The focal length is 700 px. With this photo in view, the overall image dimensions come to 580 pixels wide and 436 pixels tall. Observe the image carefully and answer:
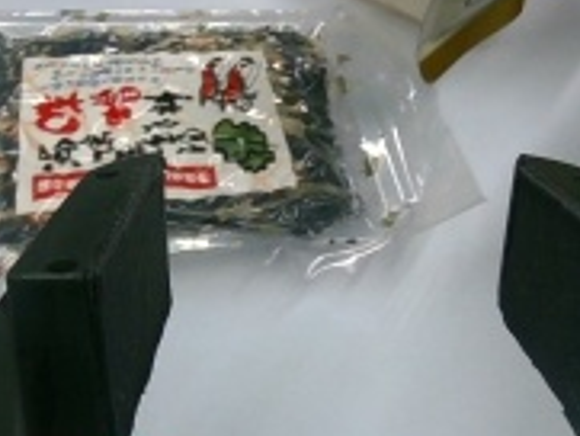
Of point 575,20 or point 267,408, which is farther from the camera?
point 575,20

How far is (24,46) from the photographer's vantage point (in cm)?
35.3

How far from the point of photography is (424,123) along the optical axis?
1.198 feet

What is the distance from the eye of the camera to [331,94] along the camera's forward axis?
356 mm

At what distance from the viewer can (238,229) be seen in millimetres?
291

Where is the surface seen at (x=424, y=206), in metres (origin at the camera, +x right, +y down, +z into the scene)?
(0.064, -0.005, 0.332)

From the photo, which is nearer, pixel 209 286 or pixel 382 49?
pixel 209 286

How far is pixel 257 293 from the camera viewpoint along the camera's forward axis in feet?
0.955

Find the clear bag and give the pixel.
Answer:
[139,136]

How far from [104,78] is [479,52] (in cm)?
21.5

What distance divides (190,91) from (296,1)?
0.388 feet

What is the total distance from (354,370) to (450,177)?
12.0 cm

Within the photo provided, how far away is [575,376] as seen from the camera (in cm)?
9.0

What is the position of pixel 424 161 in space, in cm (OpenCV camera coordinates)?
(6.7, -2.8, 34.8)

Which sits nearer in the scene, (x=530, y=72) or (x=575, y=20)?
(x=530, y=72)

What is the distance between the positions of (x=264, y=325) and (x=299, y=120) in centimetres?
10.7

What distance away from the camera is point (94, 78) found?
1.119 ft

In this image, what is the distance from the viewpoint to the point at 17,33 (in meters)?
0.360
